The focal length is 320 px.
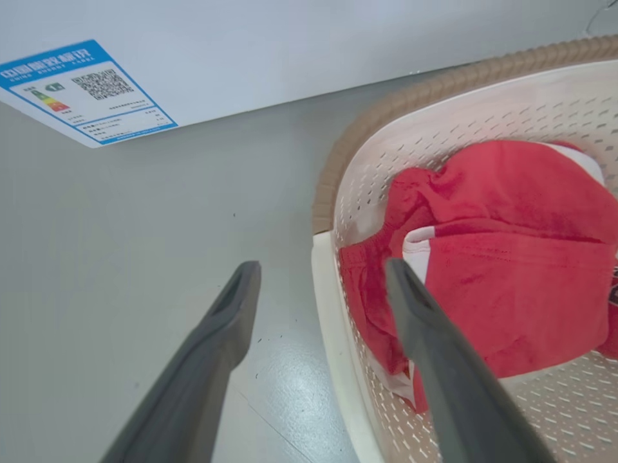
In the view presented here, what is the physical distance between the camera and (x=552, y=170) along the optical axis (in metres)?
0.20

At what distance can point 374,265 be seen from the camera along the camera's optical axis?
0.25 meters

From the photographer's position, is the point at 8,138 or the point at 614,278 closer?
the point at 614,278

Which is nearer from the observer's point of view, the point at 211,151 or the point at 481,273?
the point at 481,273

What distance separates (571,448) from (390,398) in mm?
117

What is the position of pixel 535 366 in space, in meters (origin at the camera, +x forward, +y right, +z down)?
(0.206, 0.156, 0.094)

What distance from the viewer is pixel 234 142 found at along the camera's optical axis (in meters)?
0.29

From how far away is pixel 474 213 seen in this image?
0.20 meters

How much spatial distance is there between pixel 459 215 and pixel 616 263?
12.8 cm

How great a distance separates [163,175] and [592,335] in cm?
36.7

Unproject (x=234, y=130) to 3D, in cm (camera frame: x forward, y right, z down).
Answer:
(29.4, -7.1, -9.5)

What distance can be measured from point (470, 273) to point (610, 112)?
0.496 ft

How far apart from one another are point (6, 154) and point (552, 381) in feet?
1.71

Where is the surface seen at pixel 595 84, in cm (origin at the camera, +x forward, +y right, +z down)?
(16.7, 16.8, -8.7)

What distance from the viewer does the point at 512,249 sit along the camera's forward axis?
0.19 metres

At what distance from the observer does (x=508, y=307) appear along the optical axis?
195 millimetres

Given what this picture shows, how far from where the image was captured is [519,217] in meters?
0.21

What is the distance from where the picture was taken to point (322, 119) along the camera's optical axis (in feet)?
0.93

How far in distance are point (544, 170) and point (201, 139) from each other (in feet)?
0.94

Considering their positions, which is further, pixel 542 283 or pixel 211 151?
pixel 211 151

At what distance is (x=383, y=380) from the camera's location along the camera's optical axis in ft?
0.78
